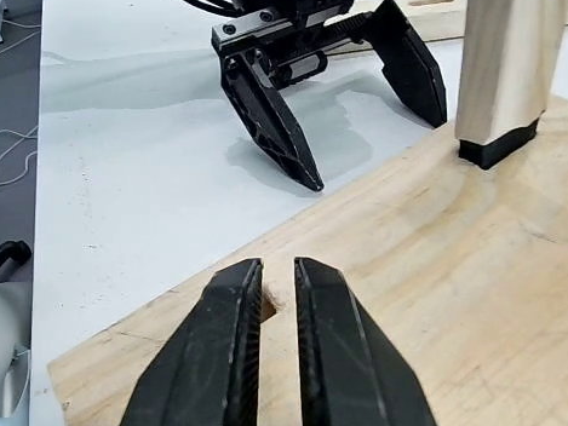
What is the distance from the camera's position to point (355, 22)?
23.1 cm

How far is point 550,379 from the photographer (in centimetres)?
10.6

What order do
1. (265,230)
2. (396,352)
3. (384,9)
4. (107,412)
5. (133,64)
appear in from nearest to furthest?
(396,352) → (107,412) → (265,230) → (384,9) → (133,64)

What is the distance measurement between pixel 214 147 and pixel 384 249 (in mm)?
125

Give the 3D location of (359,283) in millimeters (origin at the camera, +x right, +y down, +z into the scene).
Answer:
(28, 27, 136)

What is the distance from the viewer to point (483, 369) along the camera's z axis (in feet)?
0.361

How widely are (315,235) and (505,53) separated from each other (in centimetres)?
9.7

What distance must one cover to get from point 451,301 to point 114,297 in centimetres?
13.9

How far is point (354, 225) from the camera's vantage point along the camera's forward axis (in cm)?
15.3

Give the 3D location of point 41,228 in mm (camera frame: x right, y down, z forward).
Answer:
(-126, 8, 191)

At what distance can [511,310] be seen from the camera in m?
0.122

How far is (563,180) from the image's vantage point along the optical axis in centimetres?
15.8

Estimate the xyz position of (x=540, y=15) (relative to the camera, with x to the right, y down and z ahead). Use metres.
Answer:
(0.091, -0.070, 0.139)

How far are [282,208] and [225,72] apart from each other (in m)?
0.075

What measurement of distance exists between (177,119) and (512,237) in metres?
0.202

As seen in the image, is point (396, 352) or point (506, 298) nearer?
point (396, 352)

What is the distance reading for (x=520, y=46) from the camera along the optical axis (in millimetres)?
143

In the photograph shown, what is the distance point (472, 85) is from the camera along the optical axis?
15.7 cm

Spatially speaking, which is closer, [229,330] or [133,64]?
[229,330]

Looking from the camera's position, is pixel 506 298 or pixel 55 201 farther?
pixel 55 201

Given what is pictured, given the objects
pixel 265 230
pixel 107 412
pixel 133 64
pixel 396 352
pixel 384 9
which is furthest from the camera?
pixel 133 64

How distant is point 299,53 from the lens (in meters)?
0.214

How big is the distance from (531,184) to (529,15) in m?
0.064
